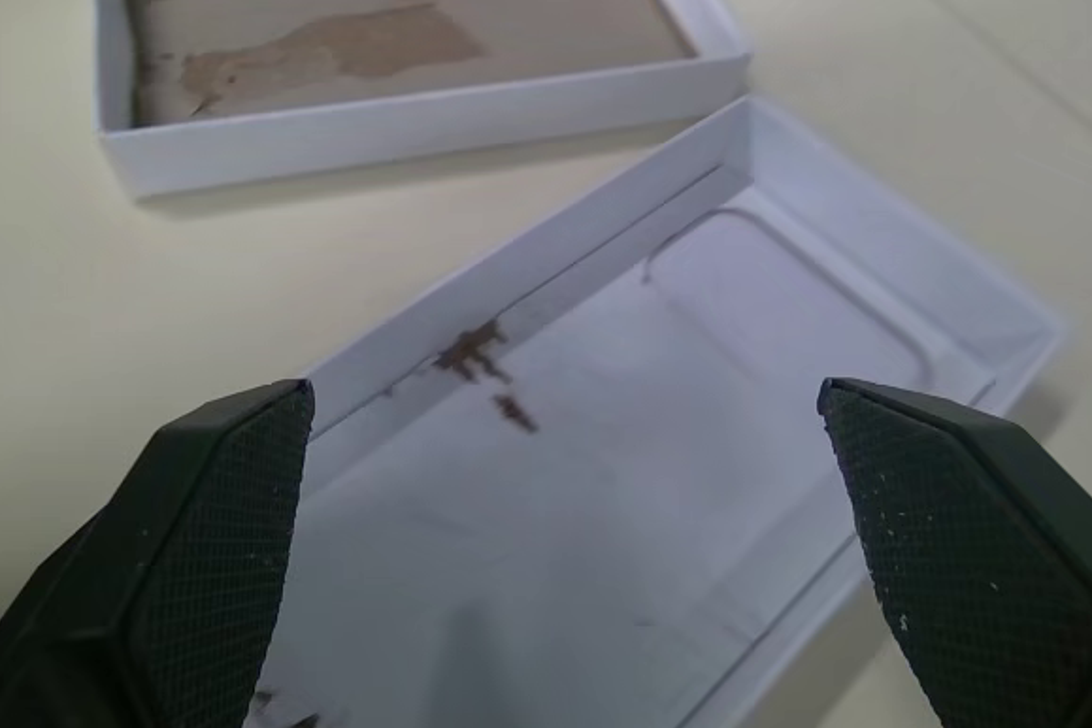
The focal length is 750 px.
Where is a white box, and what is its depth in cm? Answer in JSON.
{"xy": [404, 44], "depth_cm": 26.4}
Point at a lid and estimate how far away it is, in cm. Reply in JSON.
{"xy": [644, 470], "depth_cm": 18.9}
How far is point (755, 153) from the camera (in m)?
0.236
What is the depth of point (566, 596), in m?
0.168
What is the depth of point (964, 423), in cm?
7.7
